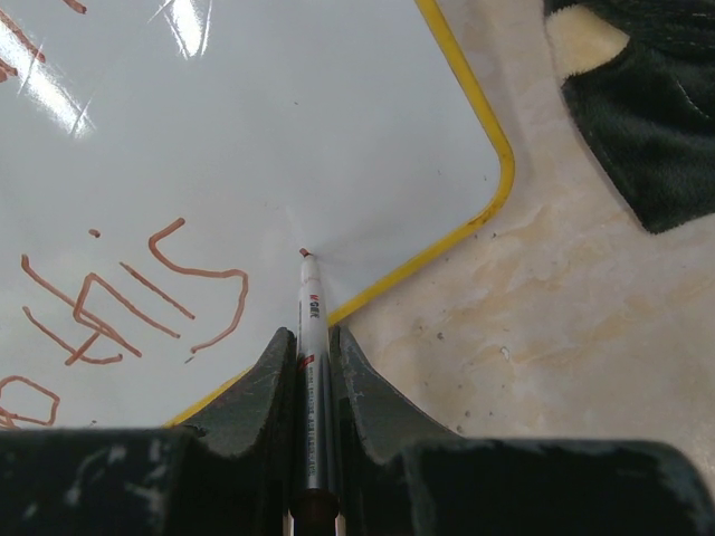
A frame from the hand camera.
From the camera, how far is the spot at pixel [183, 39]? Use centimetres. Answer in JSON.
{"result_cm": 16.9}
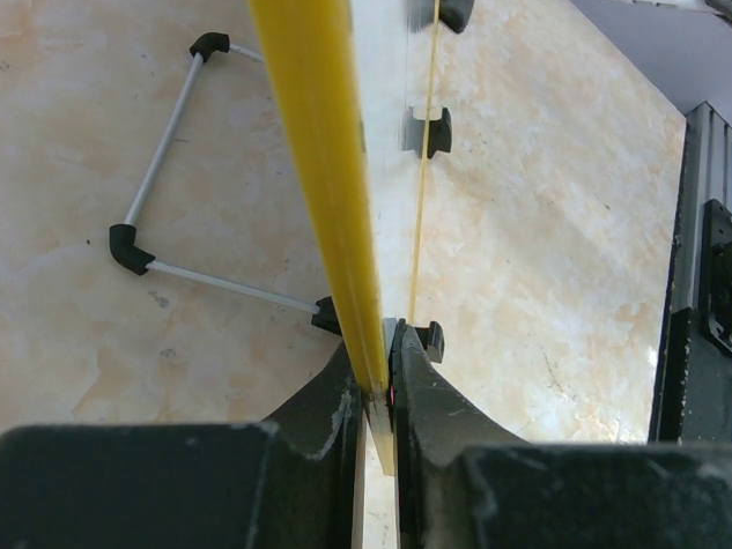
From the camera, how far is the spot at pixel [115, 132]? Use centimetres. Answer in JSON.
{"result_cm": 25.2}
